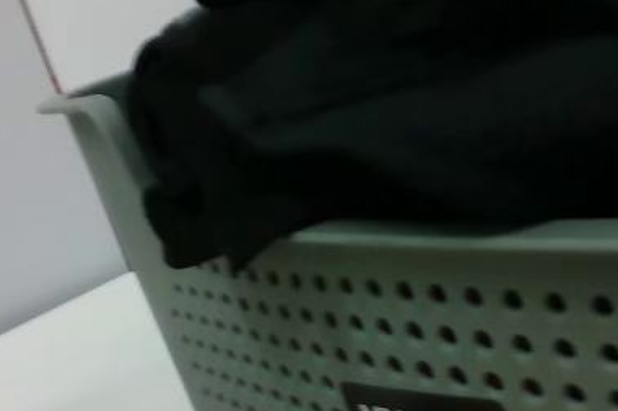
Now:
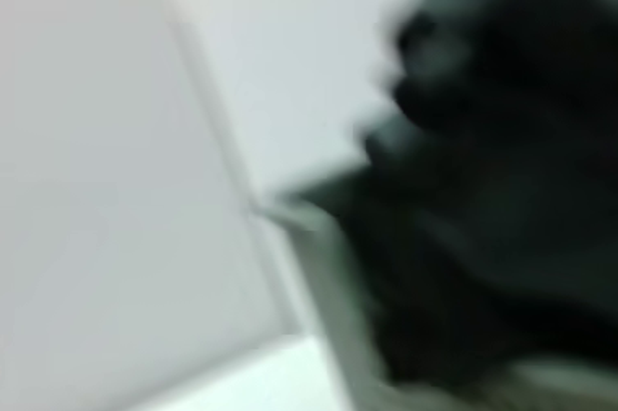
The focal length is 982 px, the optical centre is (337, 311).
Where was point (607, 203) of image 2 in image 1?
[374, 68]
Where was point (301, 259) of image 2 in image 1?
[83, 149]
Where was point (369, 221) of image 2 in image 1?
[147, 99]
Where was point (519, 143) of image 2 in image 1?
[292, 14]
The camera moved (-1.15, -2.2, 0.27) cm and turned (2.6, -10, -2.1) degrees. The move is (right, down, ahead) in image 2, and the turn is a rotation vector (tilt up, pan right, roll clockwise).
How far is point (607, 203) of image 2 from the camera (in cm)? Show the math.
Match in image 1: (374, 68)
Lens distortion: small
With the camera's turn undone = (374, 68) rotated by (-2.6, 10, 2.1) degrees = (556, 115)
Disparity in y = 115 - 203 = -88 px
Pixels from centre = 115 - 311 = -196 px
Depth = (focal length * move down - pixels from centre * move ahead) / disparity = (982 * (-2.2) - (-196) * 0.27) / (-88) = (-2160.4 - (-52.92)) / (-88) = -2107.48 / (-88) = 23.9 cm
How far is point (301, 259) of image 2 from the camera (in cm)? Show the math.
Match in image 1: (83, 149)
Lens distortion: small
With the camera's turn undone = (83, 149) rotated by (-2.6, 10, 2.1) degrees = (266, 193)
Disparity in y = 193 - 259 = -66 px
Pixels from centre = 193 - 311 = -118 px
Depth = (focal length * move down - pixels from centre * move ahead) / disparity = (982 * (-2.2) - (-118) * 0.27) / (-66) = (-2160.4 - (-31.86)) / (-66) = -2128.54 / (-66) = 32.3 cm
